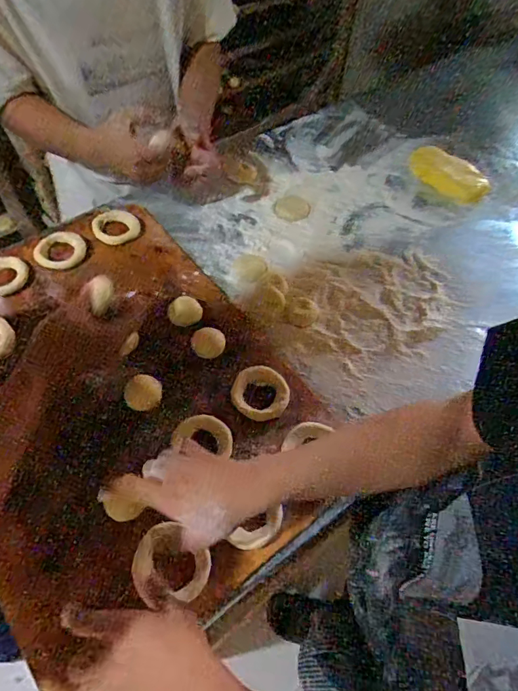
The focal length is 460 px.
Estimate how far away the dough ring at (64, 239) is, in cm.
71.9
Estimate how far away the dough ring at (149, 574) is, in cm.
48.7
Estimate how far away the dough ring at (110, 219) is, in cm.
75.1
